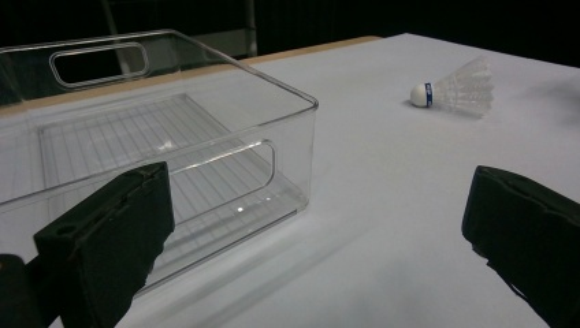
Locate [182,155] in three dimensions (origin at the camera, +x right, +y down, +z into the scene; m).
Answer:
(-0.048, -0.004, 0.134)

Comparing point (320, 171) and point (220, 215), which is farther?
point (320, 171)

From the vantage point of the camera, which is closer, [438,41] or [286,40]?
[438,41]

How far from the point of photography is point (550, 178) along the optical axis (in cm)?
24.4

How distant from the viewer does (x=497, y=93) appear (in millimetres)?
393

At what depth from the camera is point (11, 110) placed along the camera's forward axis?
0.302 metres

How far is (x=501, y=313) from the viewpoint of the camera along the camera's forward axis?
0.151 meters

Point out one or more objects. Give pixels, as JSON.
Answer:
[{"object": "clear plastic bin", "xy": [205, 137]}]

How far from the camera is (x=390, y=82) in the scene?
0.419m

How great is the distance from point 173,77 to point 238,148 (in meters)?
0.265

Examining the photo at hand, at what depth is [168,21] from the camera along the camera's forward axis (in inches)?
61.34

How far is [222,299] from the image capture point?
0.512ft

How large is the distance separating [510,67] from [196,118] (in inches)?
19.75

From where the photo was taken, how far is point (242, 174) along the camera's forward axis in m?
0.243

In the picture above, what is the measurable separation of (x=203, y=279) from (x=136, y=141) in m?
0.177

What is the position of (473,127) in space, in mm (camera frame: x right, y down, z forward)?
(196, -39, 314)

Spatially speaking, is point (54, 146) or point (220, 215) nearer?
point (220, 215)

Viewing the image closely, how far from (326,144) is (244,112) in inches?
3.26
